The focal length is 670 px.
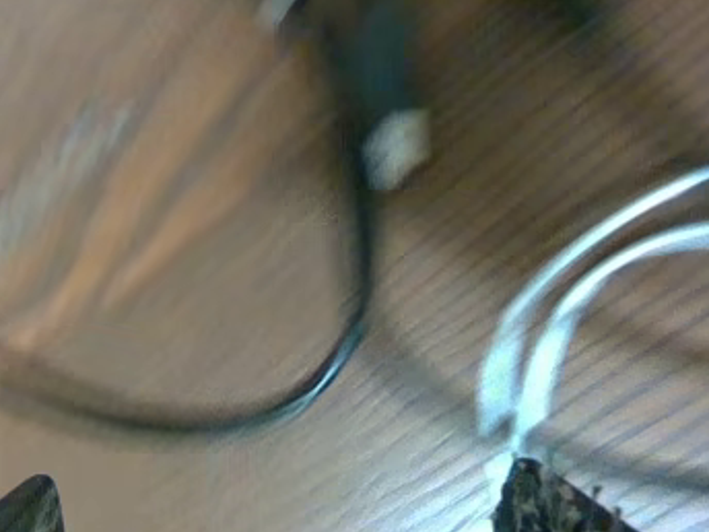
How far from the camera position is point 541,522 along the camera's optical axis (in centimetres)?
8.3

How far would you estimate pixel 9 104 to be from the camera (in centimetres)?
20.7

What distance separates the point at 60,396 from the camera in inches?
8.04

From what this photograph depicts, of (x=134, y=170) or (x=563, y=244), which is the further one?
(x=134, y=170)

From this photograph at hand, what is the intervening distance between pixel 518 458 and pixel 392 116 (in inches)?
3.53

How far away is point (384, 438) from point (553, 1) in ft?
0.37

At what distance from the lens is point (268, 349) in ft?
0.60

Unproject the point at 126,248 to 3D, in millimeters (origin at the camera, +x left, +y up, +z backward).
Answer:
(69, 5, -196)

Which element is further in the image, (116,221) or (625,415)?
(116,221)

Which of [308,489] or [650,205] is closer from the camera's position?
[650,205]

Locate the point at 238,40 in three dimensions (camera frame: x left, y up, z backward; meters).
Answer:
(0.032, 0.062, -0.184)

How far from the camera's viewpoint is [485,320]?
168mm

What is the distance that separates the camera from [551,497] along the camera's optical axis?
8.7cm

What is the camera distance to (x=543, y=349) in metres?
0.16

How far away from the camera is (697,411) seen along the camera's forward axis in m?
0.15

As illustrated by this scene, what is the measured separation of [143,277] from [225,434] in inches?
2.07

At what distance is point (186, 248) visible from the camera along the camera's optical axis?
0.624 ft

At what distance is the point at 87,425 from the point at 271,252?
0.277 feet

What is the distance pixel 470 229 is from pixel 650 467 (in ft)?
0.22

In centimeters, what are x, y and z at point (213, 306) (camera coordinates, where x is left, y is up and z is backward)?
(4.1, -1.2, -18.8)

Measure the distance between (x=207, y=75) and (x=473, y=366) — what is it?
107 mm
